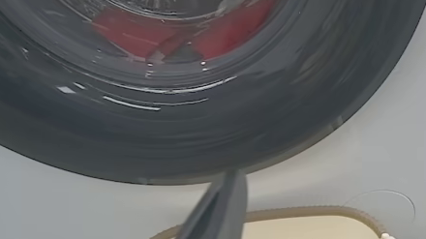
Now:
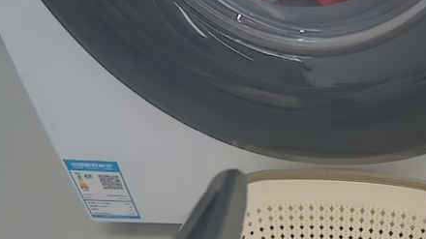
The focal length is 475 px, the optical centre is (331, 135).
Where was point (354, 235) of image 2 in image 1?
out of view
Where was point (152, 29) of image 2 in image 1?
[38, 103]
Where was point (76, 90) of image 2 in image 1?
out of view
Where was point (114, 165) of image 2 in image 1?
out of view
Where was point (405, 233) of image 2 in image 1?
out of view
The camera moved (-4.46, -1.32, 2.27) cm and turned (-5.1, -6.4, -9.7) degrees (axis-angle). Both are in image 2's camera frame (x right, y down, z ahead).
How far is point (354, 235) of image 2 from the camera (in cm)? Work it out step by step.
Same point in image 1: out of view, so can't triangulate
Estimated depth ≈ 59.5 cm
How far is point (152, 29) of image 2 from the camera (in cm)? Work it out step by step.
Same point in image 1: (38, 103)
Lens distortion: too large to triangulate
Estimated depth ≈ 42.5 cm
